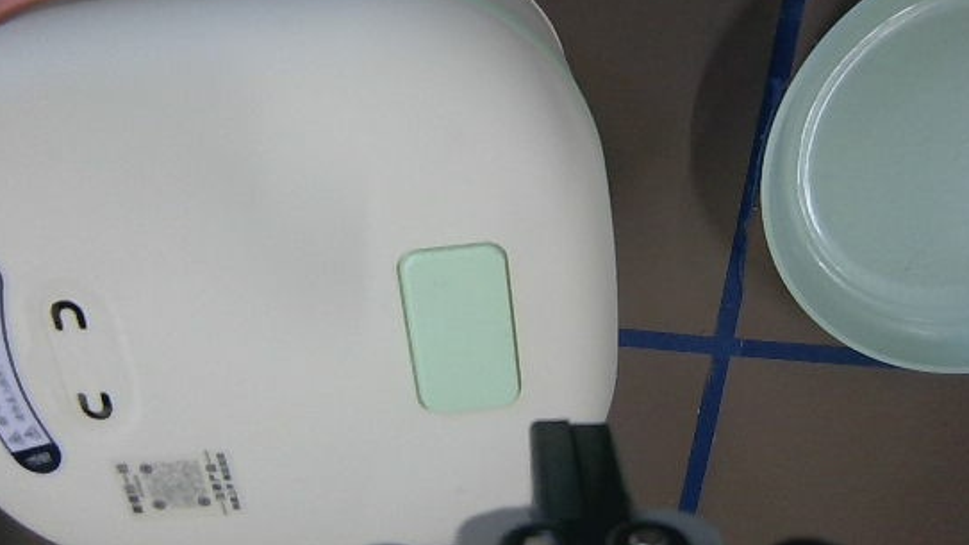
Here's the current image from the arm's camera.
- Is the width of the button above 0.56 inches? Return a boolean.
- true
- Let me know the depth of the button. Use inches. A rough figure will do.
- 8 inches
